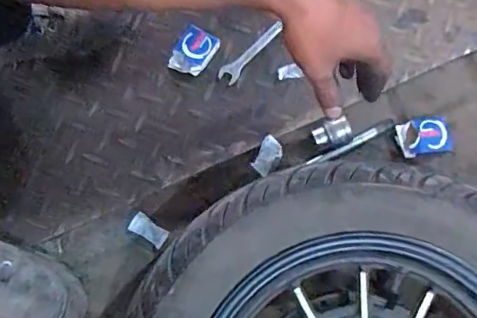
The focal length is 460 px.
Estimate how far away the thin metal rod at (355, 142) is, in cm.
54.0
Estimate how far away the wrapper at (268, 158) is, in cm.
54.2
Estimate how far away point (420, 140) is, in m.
0.525
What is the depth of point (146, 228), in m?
0.522
